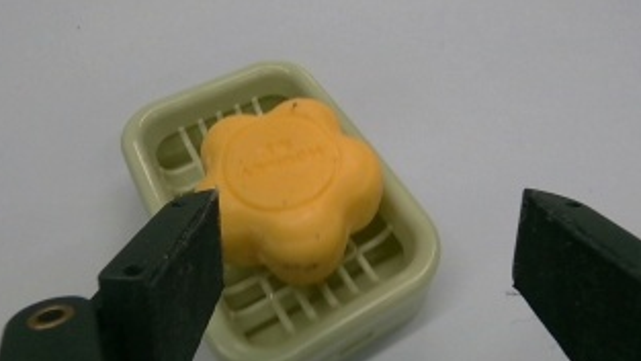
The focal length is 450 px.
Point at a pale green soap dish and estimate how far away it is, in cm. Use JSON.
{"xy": [281, 357], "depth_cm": 13.0}
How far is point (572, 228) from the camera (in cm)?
7.9
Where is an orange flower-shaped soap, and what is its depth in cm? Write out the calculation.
Location: (293, 173)
Endpoints: (267, 113), (323, 280)
Span in the image = √((323 - 267)² + (280 - 113)²) = 176 px
Real span ≈ 6.0 cm
Depth = focal length × real span / span in the image = 450 × 6.0 / 176 = 15.3 cm
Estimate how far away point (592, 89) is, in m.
0.239
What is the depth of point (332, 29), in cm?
26.1
